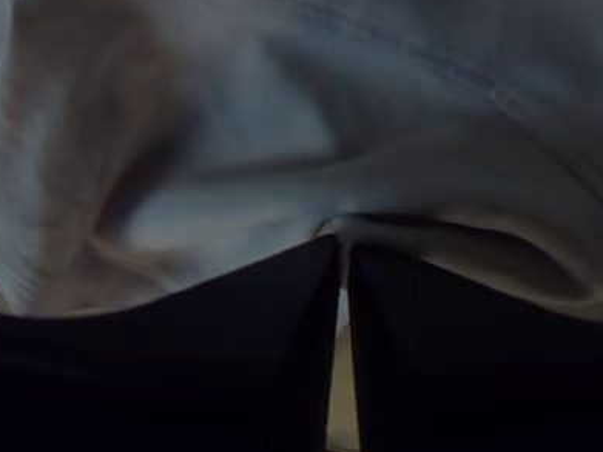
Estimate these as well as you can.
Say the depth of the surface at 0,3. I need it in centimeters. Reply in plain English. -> The surface at 0,3 is at a depth of 11.3 cm.
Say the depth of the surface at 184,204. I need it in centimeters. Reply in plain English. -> The surface at 184,204 is at a depth of 13.4 cm.
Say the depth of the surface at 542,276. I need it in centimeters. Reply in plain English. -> The surface at 542,276 is at a depth of 13.1 cm.
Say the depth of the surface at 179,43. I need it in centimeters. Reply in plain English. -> The surface at 179,43 is at a depth of 11.1 cm.
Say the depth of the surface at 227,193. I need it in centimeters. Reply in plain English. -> The surface at 227,193 is at a depth of 13.1 cm.
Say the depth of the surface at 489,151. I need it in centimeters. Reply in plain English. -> The surface at 489,151 is at a depth of 11.1 cm.
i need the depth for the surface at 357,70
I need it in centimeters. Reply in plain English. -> The surface at 357,70 lies at roughly 10.5 cm from the camera.
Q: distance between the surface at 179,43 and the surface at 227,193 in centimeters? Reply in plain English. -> The surface at 179,43 and the surface at 227,193 are 3.9 cm apart.
